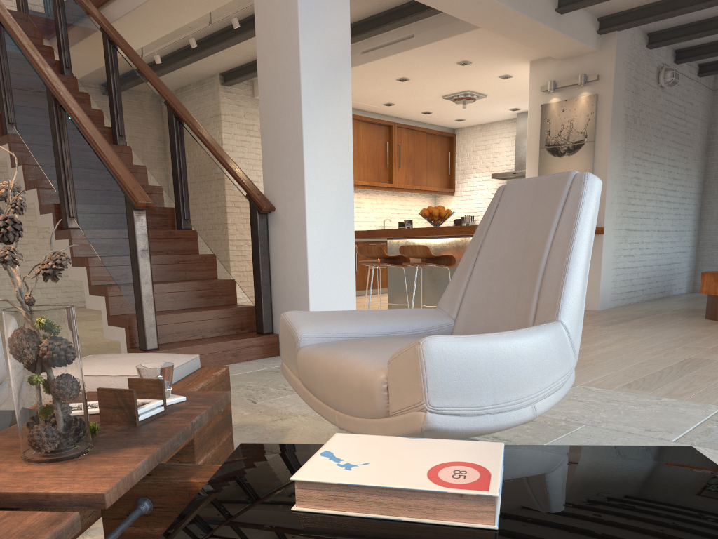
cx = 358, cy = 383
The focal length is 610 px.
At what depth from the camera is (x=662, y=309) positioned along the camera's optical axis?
22.7 feet

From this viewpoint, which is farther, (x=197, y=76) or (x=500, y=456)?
(x=197, y=76)

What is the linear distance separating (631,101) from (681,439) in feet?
19.2

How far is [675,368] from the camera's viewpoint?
3.73 m

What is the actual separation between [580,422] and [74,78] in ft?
19.4

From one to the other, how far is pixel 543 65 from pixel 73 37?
4958mm

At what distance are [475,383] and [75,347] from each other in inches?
37.4

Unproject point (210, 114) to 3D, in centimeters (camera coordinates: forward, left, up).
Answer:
(834, 202, 367)

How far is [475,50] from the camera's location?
6.61 metres

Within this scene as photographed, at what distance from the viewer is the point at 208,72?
26.4 ft

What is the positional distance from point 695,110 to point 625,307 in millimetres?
3257

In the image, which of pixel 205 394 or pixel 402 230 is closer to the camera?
pixel 205 394

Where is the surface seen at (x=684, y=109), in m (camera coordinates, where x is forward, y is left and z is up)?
(8.00, -4.26, 3.58)

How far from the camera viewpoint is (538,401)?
5.80ft

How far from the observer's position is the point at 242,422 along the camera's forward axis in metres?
2.74

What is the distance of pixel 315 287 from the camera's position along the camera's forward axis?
163 inches

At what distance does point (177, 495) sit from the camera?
1.24 meters

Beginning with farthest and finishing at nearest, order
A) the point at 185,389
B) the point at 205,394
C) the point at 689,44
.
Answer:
the point at 689,44
the point at 185,389
the point at 205,394

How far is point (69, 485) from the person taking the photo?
1002mm

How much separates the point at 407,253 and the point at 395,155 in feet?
17.1

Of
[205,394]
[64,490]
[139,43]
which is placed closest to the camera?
[64,490]

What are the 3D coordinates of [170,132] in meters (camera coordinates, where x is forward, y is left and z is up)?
(4.81, 1.49, 1.97)

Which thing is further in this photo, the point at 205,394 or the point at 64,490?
the point at 205,394
